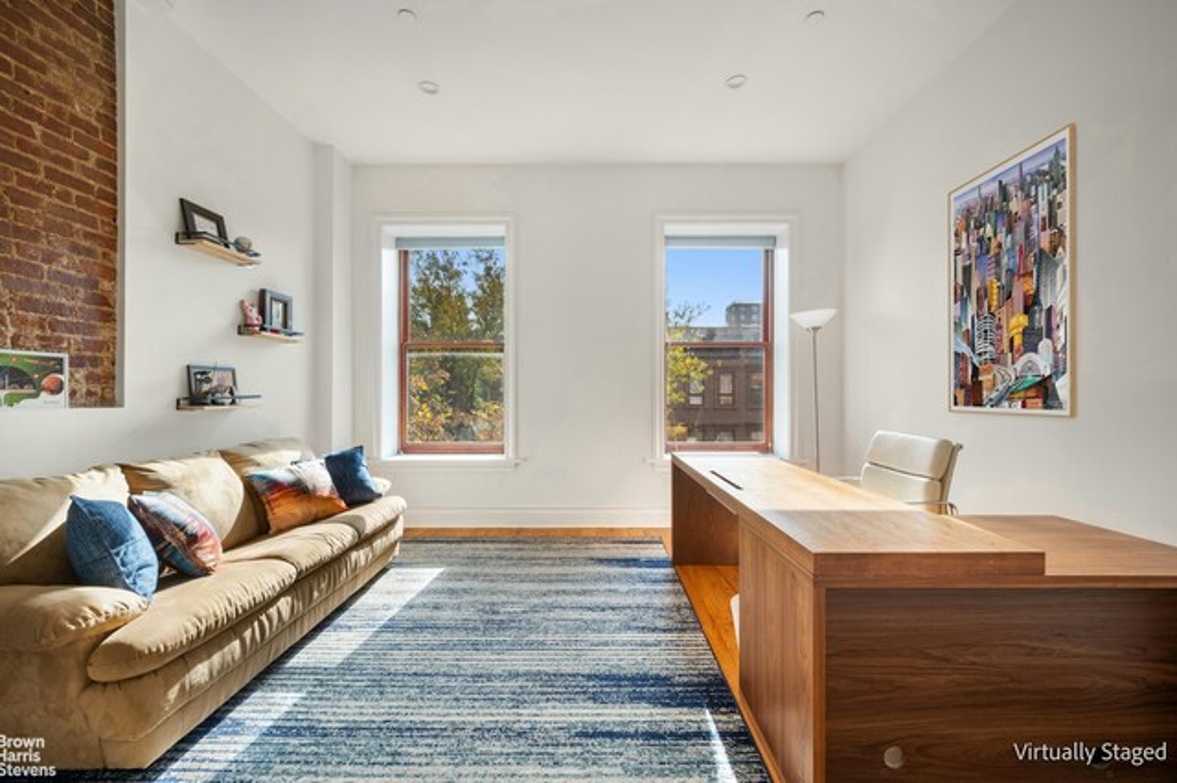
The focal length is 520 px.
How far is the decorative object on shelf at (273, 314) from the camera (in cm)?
334.4
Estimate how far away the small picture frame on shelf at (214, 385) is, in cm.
277.9
